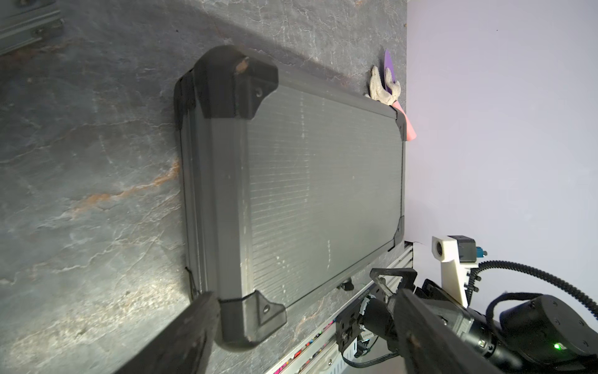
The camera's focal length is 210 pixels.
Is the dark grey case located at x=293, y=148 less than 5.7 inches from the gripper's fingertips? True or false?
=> true
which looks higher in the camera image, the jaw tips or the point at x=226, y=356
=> the jaw tips
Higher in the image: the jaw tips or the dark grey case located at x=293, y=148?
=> the dark grey case located at x=293, y=148
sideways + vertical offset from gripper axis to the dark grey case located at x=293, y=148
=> 0.3 inches left, then 1.3 inches up
